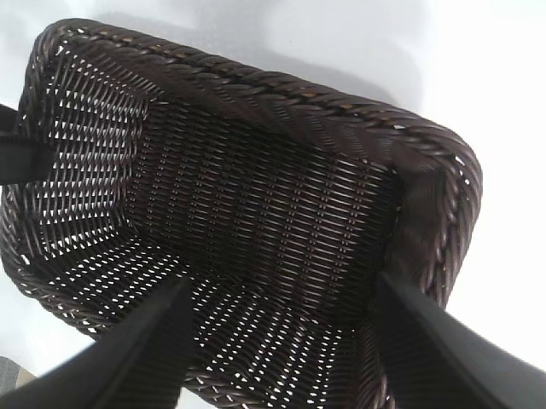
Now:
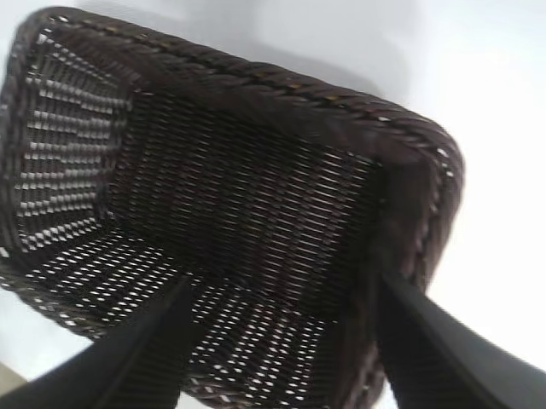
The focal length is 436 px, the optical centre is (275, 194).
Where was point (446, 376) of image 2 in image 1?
on the gripper
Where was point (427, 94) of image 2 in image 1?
[525, 106]
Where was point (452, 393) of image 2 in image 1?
on the gripper
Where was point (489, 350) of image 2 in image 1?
on the gripper
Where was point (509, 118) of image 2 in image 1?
out of view
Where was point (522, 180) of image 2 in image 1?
out of view
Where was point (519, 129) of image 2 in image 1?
out of view
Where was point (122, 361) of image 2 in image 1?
on the gripper
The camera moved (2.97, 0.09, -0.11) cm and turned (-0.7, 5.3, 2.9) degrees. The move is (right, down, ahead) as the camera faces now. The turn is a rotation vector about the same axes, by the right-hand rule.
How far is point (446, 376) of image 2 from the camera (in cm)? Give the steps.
Same point in image 1: it moves with the camera, so can't triangulate
Depth ≈ 7.5 cm
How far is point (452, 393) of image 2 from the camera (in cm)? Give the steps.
Same point in image 1: it moves with the camera, so can't triangulate
Depth ≈ 7.3 cm
